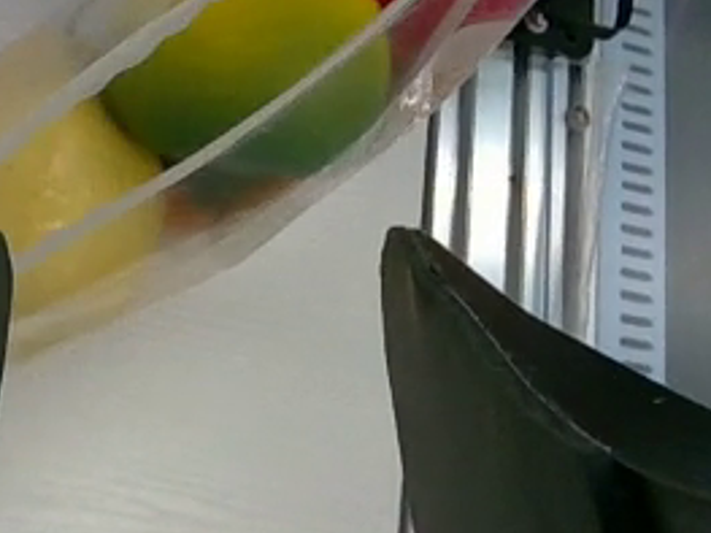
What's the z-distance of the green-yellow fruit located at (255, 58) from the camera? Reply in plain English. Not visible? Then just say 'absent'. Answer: Roughly 256 mm.
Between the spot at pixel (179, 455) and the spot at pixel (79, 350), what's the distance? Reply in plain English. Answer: Straight line: 59 mm.
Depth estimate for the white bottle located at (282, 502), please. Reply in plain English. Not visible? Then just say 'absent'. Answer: absent
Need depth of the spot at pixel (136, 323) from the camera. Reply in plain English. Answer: It's about 436 mm away.
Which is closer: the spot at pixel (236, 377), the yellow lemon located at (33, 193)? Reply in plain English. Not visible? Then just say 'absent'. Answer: The closer one is the yellow lemon located at (33, 193).
